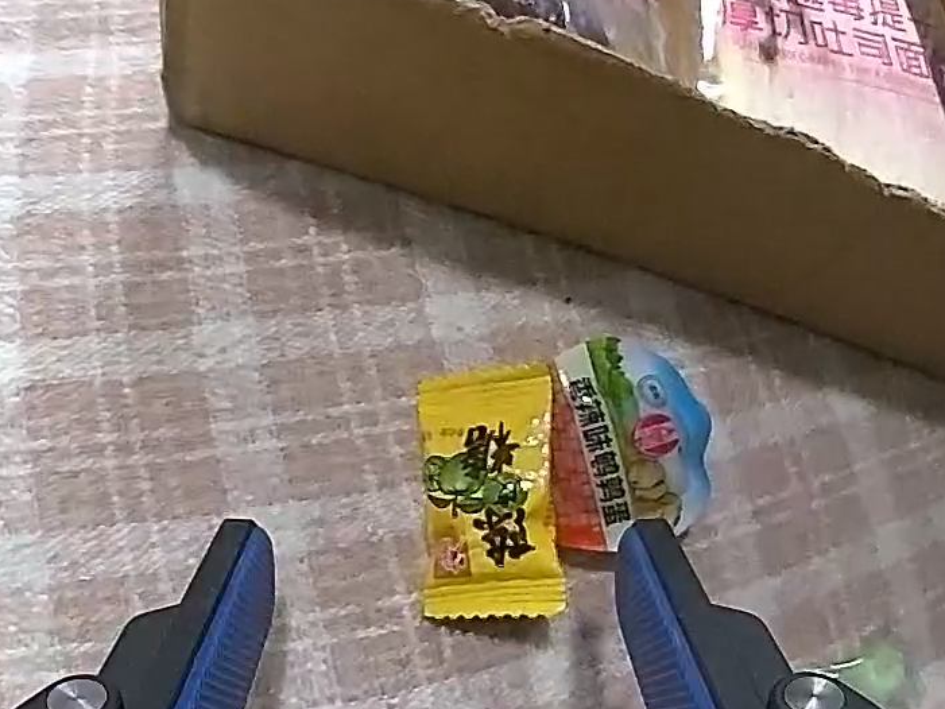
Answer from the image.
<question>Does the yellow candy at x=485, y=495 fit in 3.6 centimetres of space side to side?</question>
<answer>Yes</answer>
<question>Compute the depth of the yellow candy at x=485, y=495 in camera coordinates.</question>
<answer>5.8 inches</answer>
